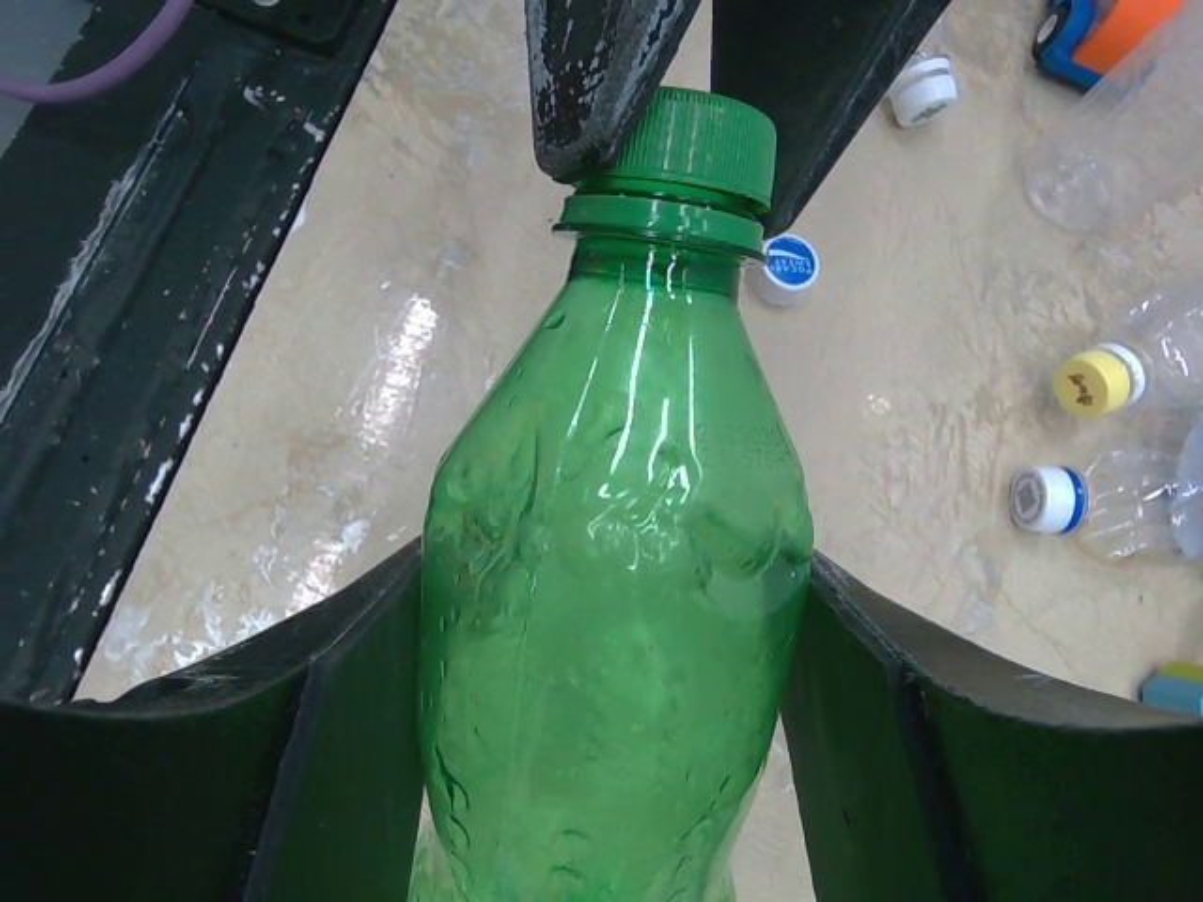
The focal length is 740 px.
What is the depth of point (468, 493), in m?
0.10
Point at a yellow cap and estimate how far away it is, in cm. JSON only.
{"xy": [1093, 386], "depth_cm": 32.9}
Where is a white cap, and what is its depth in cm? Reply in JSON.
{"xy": [1046, 493], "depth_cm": 32.4}
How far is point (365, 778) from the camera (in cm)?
9.6
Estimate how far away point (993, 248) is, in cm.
38.5
